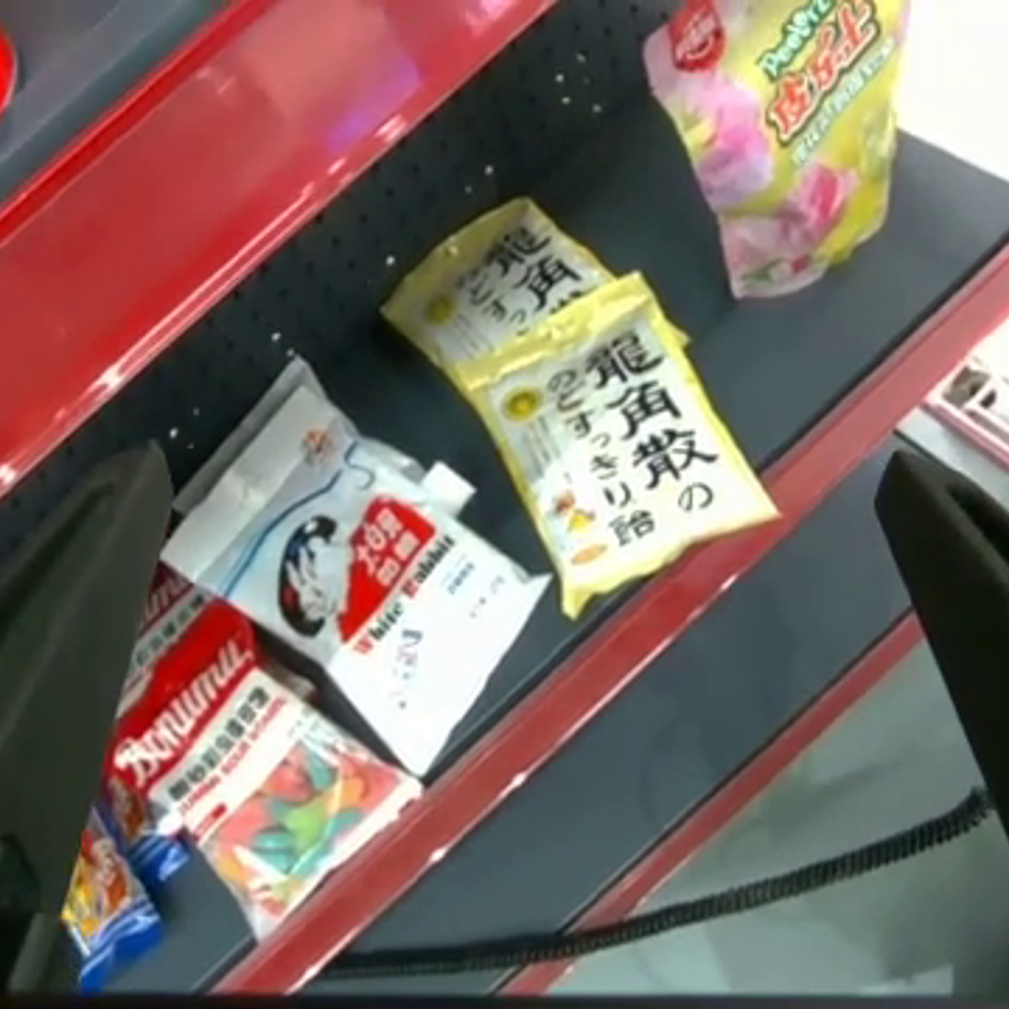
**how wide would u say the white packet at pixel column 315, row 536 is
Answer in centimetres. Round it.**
12cm

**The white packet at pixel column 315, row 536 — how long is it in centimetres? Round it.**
It's about 21cm long.

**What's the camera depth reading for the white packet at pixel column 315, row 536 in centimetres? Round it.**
The camera is 57cm from the white packet at pixel column 315, row 536.

